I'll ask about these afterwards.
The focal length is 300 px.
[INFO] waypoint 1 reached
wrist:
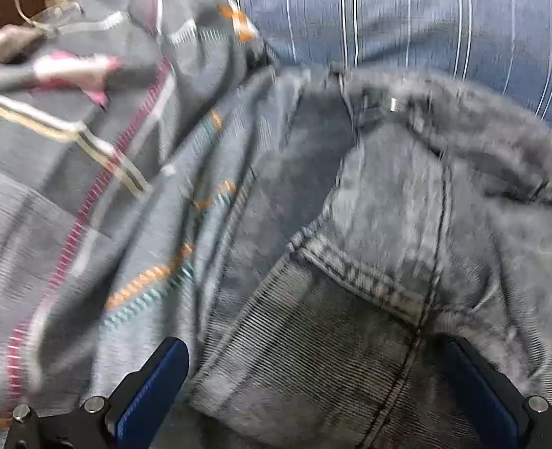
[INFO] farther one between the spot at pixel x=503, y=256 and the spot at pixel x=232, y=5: spot at pixel x=232, y=5
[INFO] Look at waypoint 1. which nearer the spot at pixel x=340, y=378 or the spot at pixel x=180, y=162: spot at pixel x=340, y=378
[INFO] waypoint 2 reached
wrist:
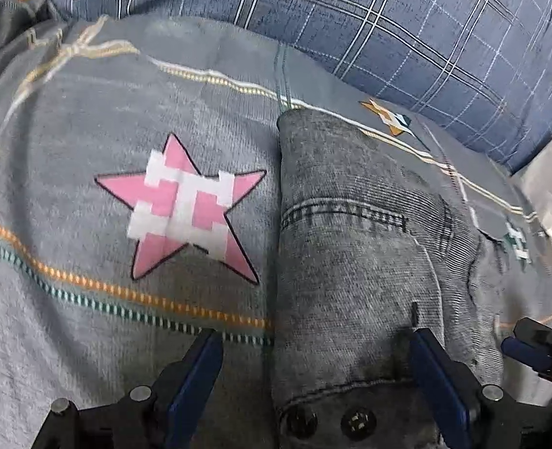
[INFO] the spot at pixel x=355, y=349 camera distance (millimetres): 116
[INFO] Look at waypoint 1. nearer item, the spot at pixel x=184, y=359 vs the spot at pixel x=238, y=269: spot at pixel x=184, y=359
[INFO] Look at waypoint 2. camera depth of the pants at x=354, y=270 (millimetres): 134
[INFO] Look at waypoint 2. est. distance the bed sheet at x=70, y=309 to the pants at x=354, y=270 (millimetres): 144
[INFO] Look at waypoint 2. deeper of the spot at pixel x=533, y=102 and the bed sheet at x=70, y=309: spot at pixel x=533, y=102
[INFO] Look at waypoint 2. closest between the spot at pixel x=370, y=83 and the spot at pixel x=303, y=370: spot at pixel x=303, y=370
